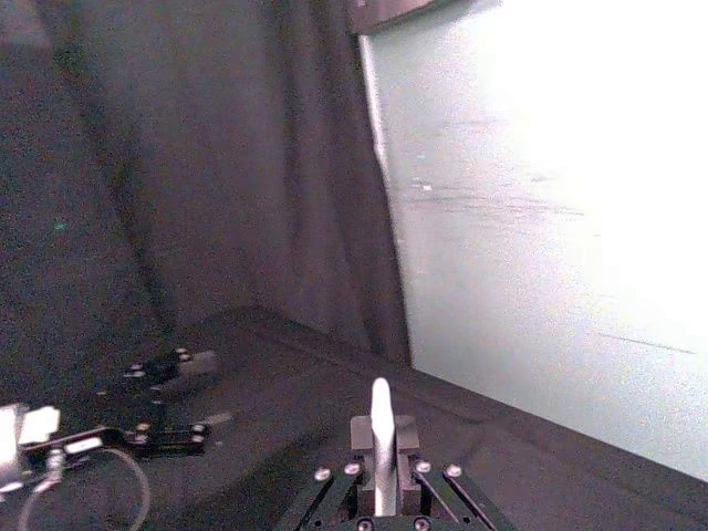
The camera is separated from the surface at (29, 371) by 70.6 centimetres.
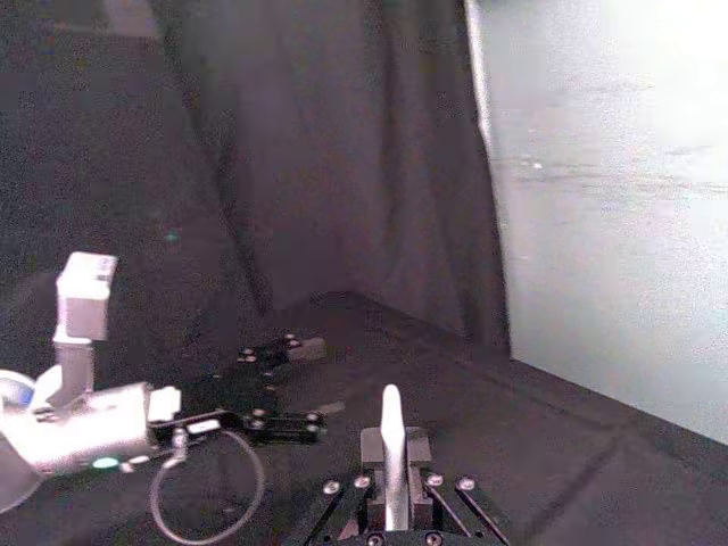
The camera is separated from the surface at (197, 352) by 77.2 centimetres.
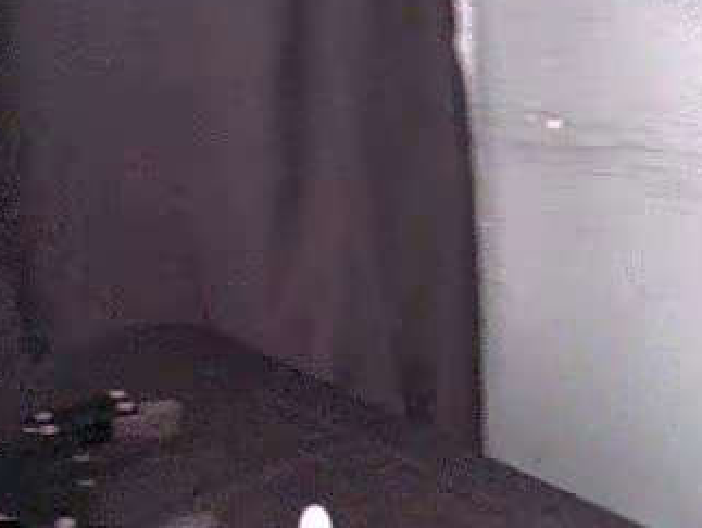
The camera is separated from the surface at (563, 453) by 96.5 centimetres.
